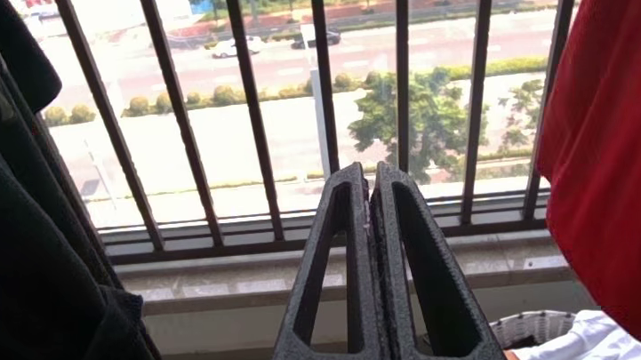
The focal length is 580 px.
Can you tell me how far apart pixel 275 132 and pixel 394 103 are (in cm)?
23.1

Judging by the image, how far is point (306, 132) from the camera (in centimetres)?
111.1

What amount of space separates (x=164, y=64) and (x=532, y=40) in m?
0.636

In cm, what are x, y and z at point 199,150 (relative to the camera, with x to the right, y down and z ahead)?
(-23.6, -5.7, 112.8)

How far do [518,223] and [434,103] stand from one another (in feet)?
1.084

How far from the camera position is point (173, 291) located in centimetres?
122.7

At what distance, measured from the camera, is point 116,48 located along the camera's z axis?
3.299ft

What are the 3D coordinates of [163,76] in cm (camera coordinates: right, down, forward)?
(-27.9, -18.4, 102.9)

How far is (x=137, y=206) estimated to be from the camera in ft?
3.922

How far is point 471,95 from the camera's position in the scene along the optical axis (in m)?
1.042

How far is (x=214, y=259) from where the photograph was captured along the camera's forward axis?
1.267m

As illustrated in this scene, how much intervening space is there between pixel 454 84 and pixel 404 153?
0.528ft

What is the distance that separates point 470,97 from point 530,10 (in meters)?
0.173

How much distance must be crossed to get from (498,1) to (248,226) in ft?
2.174

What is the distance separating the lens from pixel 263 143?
3.611ft

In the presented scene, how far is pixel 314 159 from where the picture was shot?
3.775 feet

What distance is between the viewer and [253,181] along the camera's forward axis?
3.898ft

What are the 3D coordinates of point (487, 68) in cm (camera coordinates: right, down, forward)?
(29.5, -19.6, 102.9)
